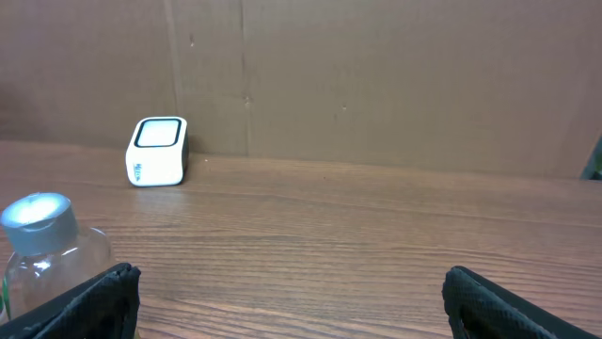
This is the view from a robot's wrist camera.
> how far is the bottle seen at (63,253) in front of gripper along the direction its pointing
I need it in meters. Number only.
0.069
> Find the left/right offset of the bottle seen at (63,253) relative to the tips of the gripper. I need it in meters. Number only. Positive means right.
-0.139
